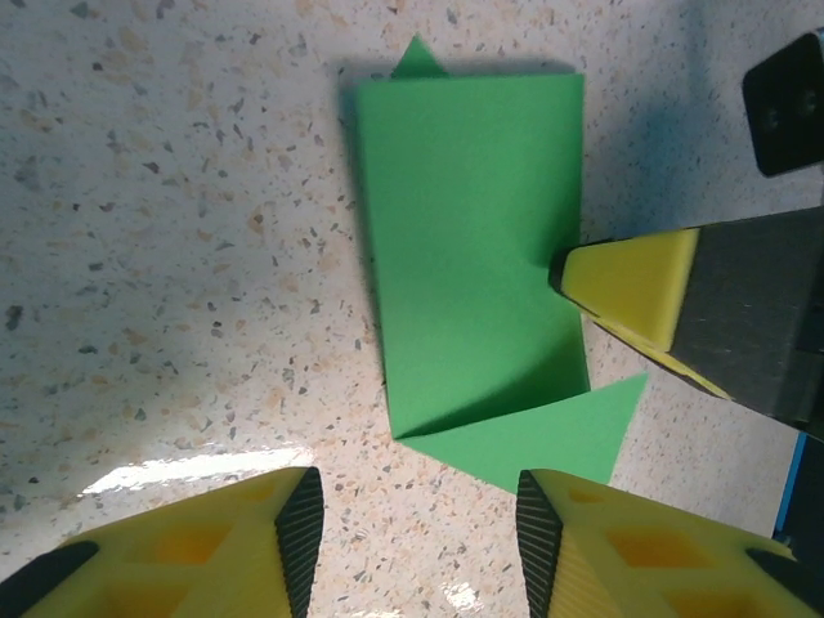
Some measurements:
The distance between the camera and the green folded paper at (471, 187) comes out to 5.8 inches.
